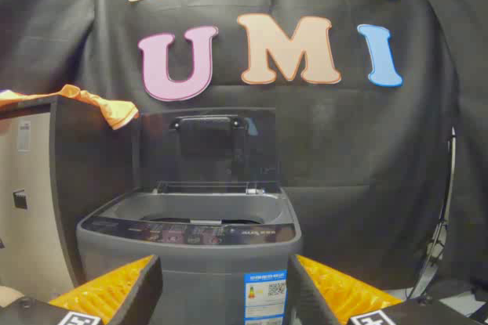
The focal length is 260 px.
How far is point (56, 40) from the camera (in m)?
0.689
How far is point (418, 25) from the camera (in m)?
0.710
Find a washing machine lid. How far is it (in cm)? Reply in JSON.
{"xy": [209, 146], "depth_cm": 61.9}
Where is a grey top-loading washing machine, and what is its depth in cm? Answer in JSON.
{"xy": [205, 216], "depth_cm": 59.7}
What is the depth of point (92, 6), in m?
0.790
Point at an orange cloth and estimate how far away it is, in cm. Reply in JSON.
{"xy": [118, 110], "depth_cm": 50.7}
